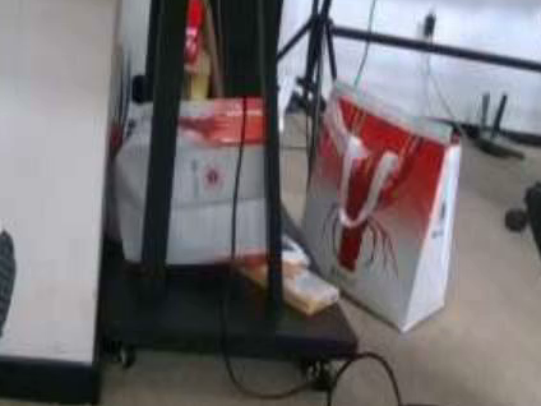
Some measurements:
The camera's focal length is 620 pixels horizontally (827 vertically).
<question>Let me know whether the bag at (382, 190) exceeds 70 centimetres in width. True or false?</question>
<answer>false</answer>
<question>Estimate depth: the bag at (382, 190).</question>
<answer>121.7 centimetres</answer>
